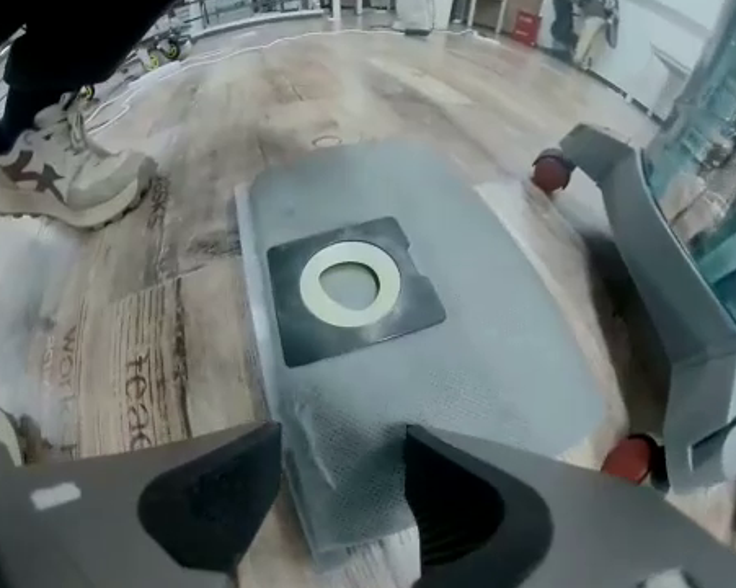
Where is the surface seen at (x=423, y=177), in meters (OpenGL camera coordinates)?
(0.055, 0.114, -0.231)

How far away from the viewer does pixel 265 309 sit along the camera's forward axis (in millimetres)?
155

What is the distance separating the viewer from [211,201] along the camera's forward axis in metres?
0.211

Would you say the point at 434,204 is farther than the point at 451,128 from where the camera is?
No

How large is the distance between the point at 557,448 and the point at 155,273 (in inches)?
12.24

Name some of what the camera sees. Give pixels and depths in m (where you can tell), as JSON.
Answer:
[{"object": "grey dust bag", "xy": [423, 309], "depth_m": 0.134}, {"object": "white ring", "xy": [348, 285]}]

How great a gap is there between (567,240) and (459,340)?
0.202m

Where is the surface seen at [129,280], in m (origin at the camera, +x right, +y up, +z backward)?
(-0.211, 0.016, -0.163)

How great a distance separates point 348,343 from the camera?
5.78 inches

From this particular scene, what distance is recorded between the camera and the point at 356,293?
0.437ft

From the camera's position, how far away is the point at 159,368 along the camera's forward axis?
0.133m

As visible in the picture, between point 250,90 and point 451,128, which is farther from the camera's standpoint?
point 250,90

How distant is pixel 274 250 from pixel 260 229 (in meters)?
0.030

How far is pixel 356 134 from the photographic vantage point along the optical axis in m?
0.282

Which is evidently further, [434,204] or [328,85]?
[328,85]

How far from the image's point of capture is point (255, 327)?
0.496ft

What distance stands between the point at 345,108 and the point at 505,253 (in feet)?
1.023

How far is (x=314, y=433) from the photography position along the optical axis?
0.104 meters
